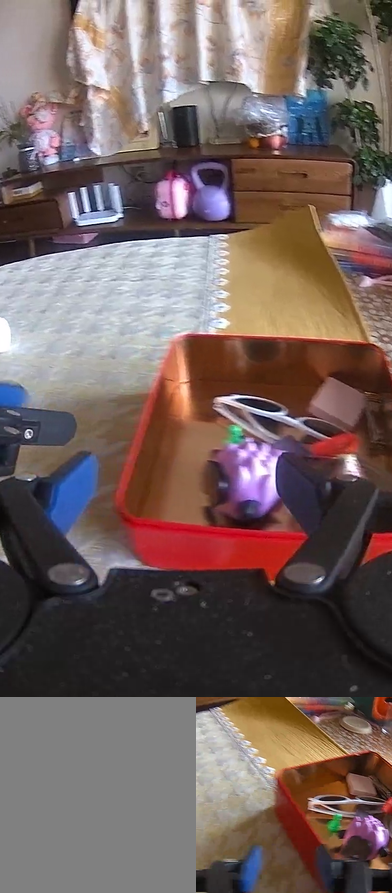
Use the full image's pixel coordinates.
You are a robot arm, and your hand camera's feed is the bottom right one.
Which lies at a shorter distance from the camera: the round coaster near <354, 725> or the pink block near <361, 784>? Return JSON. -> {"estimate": "pink block"}
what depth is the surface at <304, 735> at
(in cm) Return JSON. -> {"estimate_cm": 49.9}
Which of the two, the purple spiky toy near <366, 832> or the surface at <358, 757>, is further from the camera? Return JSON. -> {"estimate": "surface at <358, 757>"}
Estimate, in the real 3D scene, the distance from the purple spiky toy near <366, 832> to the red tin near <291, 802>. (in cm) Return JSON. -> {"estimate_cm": 9.3}
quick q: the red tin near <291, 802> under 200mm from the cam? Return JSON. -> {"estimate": false}
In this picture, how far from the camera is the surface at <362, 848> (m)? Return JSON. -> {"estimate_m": 0.245}
